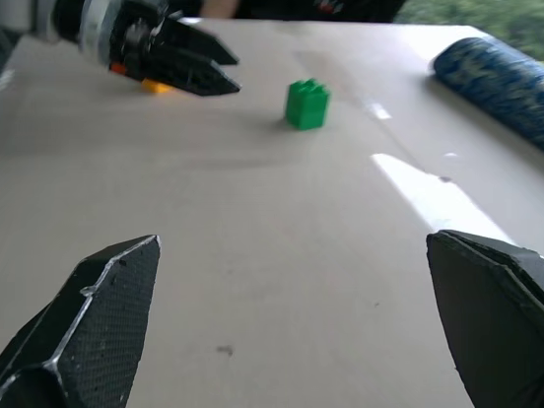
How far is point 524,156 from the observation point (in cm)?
38.1

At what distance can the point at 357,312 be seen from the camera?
0.221 metres

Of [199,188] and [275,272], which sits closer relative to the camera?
[275,272]

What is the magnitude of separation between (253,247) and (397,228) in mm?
108

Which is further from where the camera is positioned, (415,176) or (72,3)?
(415,176)

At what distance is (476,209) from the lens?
12.22 inches

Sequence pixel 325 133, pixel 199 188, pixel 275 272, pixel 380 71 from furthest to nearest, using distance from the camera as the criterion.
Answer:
pixel 380 71
pixel 325 133
pixel 199 188
pixel 275 272

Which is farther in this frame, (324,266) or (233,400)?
(324,266)

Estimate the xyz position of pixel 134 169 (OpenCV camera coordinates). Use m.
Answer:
(-0.106, -0.027, 0.297)

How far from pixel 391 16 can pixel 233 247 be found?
0.772 meters

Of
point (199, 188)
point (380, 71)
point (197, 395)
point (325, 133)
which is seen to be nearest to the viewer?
point (197, 395)

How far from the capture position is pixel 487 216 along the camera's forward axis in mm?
305

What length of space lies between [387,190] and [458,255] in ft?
0.780

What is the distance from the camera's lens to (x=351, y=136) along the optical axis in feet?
1.223

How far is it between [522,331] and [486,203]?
0.287m

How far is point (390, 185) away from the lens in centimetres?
32.1

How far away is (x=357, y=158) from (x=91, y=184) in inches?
8.69

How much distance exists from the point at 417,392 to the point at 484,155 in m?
0.269

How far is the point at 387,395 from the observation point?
18.6cm

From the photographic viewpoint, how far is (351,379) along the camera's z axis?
190mm

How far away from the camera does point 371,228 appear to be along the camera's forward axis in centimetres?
27.8

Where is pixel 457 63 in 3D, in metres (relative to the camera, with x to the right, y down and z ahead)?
(0.224, -0.169, 0.466)

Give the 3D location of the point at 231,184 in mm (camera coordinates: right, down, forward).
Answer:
(-31, -15, 296)
